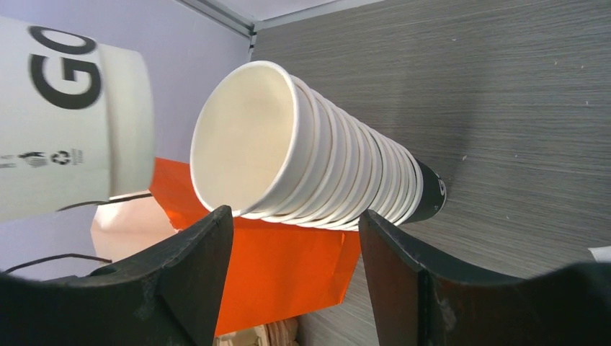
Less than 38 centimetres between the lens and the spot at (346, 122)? yes
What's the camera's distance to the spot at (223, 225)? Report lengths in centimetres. The spot at (223, 225) sits about 13.3 centimetres away.
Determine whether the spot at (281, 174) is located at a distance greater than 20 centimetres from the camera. no
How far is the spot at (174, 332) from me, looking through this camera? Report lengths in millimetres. Close to 82 millimetres.
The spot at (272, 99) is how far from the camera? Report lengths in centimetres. Depth: 18.3 centimetres.
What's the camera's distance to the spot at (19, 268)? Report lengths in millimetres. The spot at (19, 268) sits about 515 millimetres away.
